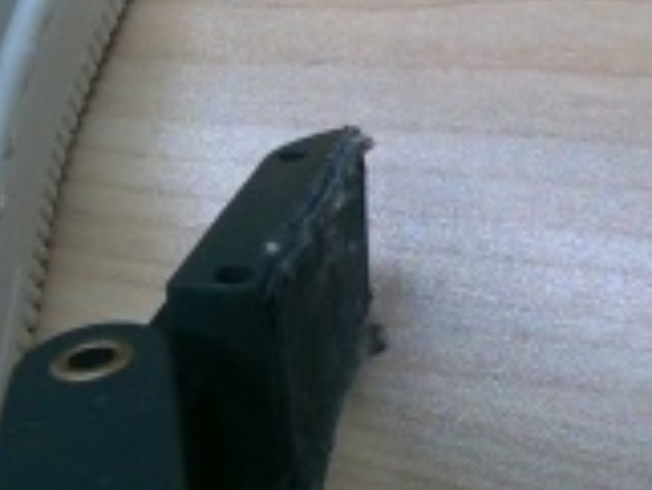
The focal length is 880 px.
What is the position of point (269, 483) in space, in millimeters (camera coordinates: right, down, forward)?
(-4, 19, 74)

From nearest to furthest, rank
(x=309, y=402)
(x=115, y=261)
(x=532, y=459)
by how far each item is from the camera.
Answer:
(x=309, y=402) < (x=532, y=459) < (x=115, y=261)

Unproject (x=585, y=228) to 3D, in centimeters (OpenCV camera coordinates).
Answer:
(3.3, -0.2, 10.9)

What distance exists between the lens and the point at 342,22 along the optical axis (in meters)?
0.129

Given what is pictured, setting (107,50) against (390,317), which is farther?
(107,50)

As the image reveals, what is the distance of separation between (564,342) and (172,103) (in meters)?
0.063

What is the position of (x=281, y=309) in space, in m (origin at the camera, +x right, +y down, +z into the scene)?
(-0.003, 0.005, 0.070)

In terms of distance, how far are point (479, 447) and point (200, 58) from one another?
6.8 cm

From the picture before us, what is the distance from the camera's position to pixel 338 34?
0.128 meters

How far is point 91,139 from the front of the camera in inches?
5.03

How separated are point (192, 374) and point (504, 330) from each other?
4.6 cm

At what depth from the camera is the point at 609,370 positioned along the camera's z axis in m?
0.101

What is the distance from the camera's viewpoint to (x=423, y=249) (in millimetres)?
112

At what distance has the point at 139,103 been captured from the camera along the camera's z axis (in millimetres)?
129

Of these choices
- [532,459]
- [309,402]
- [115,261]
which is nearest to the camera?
[309,402]

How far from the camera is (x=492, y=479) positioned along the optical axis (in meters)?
0.099

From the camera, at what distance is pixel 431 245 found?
4.41 inches

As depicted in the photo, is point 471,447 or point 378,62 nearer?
point 471,447

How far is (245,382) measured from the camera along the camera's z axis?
2.78 inches

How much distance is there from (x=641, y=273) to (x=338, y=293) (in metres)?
0.042

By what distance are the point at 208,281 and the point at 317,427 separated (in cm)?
1.8

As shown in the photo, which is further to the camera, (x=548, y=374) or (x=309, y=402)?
(x=548, y=374)

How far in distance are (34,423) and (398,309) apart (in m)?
0.054
